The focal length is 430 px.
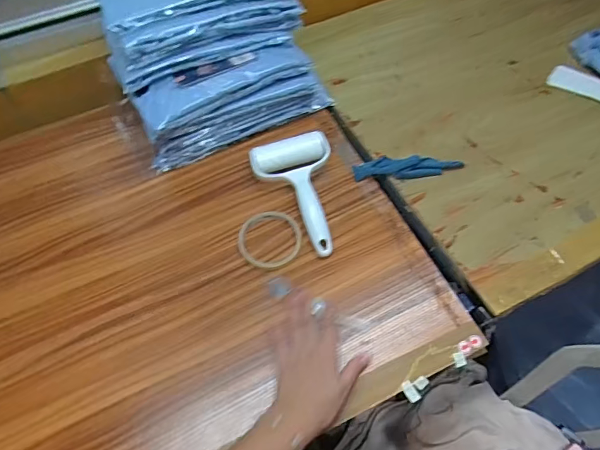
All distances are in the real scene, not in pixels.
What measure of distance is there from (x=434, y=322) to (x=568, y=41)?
0.600m

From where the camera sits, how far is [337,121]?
695mm

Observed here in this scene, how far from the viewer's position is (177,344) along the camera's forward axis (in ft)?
1.739

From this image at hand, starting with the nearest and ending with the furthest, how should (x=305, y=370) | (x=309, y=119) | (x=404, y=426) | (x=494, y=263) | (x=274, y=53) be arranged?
1. (x=305, y=370)
2. (x=494, y=263)
3. (x=274, y=53)
4. (x=309, y=119)
5. (x=404, y=426)

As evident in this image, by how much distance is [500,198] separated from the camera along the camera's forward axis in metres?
0.608

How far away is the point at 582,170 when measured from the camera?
63.0 cm

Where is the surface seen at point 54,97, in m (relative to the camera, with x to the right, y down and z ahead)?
(-0.432, -0.224, 0.757)

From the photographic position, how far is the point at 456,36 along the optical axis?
0.790 m

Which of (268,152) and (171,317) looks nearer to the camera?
(171,317)

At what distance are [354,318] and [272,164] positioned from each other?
245mm

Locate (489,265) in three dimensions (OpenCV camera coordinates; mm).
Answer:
(244, 52, 555)

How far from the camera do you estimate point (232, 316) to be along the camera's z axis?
0.543 metres

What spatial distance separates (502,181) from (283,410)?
0.442 metres

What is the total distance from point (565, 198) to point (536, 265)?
5.08 inches

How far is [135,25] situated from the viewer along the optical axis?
1.821ft

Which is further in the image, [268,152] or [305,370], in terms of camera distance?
[268,152]

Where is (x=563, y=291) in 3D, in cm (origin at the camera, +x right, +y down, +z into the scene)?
(63.0, 15.8, 102.7)

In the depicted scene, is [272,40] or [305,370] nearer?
[305,370]

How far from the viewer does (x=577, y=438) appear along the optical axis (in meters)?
0.799

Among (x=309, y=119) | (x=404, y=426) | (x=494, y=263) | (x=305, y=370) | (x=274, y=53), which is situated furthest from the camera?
(x=404, y=426)

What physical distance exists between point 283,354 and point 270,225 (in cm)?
18.6

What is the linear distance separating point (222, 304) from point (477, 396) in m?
0.586

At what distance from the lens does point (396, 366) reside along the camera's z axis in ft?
1.667
